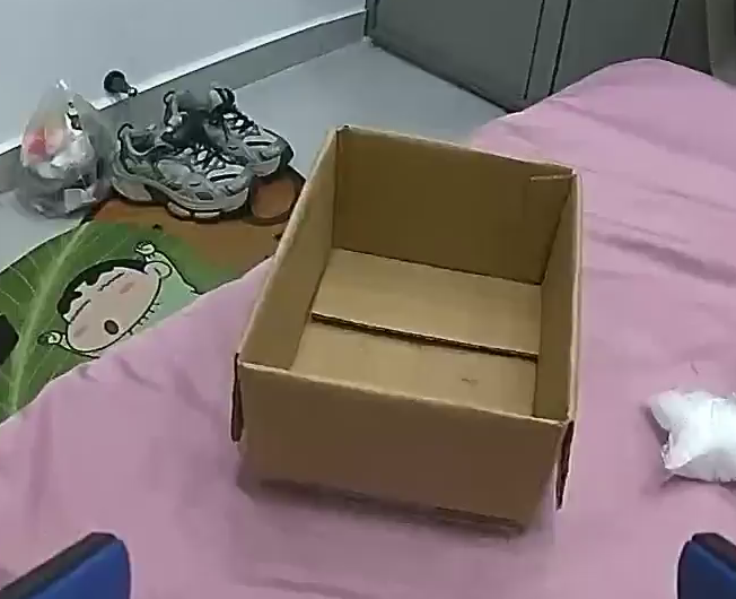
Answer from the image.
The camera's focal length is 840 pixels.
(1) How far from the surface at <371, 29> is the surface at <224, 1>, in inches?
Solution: 17.0 inches
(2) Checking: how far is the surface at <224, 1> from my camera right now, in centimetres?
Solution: 154.3 centimetres
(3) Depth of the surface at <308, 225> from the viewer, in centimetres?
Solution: 47.8 centimetres
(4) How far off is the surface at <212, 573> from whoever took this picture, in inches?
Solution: 15.4 inches
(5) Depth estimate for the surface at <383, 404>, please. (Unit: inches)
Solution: 14.4 inches
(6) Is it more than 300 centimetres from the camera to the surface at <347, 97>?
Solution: no
